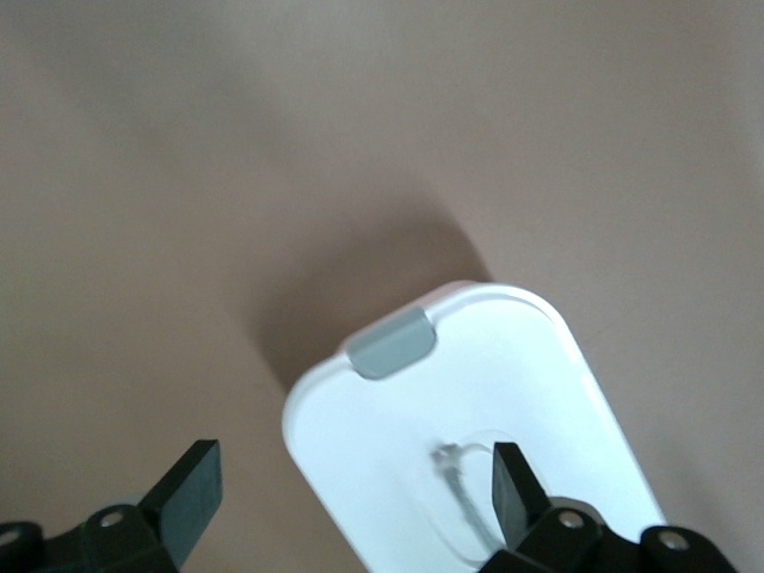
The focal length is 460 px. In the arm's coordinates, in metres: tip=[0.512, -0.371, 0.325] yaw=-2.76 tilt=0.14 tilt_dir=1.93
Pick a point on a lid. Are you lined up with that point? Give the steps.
Lid: at (394, 424)
Going straight down, the gripper lands at: (376, 281)
Gap right in the picture ≈ 0.016 m
Gap up in the picture ≈ -0.082 m
Picture right, in the arm's axes = (cos(yaw), sin(yaw)) = (cos(-2.76), sin(-2.76)) = (-0.928, -0.372)
Picture up, in the arm's axes = (-sin(yaw), cos(yaw)) = (0.372, -0.928)
Move = gap right × picture right + gap up × picture up = 0.016 × (-0.928, -0.372) + (-0.082) × (0.372, -0.928) = (-0.045, 0.070) m
New position = tip + move = (0.512, -0.371) + (-0.045, 0.070) = (0.467, -0.301) m
Length of the move = √((-0.045)² + 0.070²) = 0.083 m
Lined up (within 0.02 m)? 0.083 ≥ 0.02, so no
